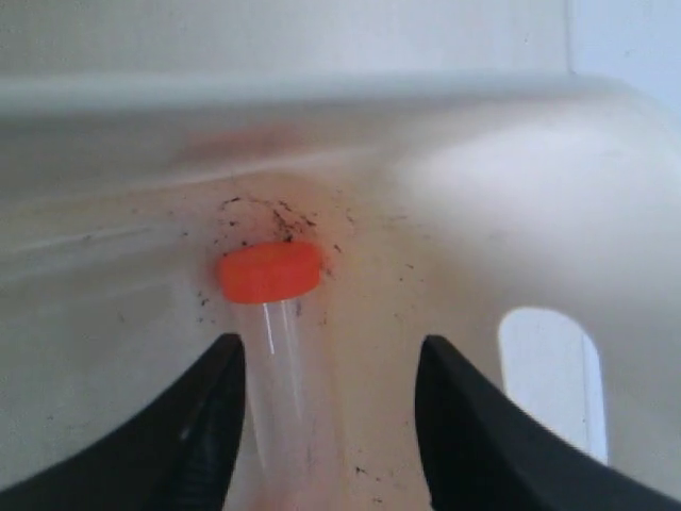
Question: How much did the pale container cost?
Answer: Can't tell from a photo.

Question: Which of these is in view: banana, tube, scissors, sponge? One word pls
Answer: Tube

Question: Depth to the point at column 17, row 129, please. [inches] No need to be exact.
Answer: around 6 inches

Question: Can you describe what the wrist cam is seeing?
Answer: Two dark gripper fingers point toward a clear tube-like item with an orange top, lying in a pale container with small dark specks scattered around.

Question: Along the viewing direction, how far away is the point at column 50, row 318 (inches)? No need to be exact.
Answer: around 6 inches

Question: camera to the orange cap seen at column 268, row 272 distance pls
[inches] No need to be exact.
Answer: around 7 inches

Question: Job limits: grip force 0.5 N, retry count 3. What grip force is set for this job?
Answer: The grip force is set to 0.5 N.

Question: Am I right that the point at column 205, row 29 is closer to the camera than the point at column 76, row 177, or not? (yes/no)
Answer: no

